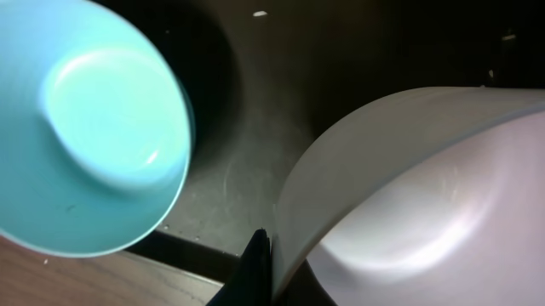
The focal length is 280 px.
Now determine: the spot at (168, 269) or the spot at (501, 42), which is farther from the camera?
the spot at (168, 269)
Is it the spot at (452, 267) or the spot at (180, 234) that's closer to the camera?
the spot at (452, 267)
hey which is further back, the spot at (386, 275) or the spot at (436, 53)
the spot at (436, 53)
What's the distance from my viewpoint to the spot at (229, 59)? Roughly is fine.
0.16 m
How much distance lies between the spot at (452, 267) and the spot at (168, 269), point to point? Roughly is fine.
0.16 m
